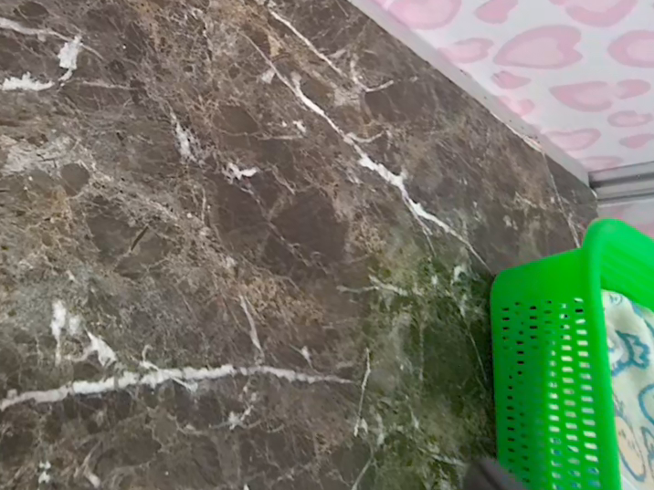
depth check: the point at (536, 82) vs the point at (163, 415), which is farther

The farther one is the point at (536, 82).

Depth estimate for the point at (97, 377), please.

I'd estimate 0.304 m.

Estimate the real-world distance between the point at (536, 82) and the point at (45, 78).

0.536 m

what is distance of the point at (108, 98) to the camera

It's roughly 0.318 m from the lens.

Distance from camera: which is greater, the point at (45, 78) or the point at (234, 122)?

The point at (234, 122), by depth.

Looking at this photo, what's the depth of the point at (121, 407)?

I'd estimate 0.313 m.

Tell me how far it is between the point at (121, 407) and the point at (108, 98).

Looks like 0.154 m.

How far would I have to move to get from the point at (97, 377) to the point at (163, 415) in a straight line?

Around 0.046 m, point to point.

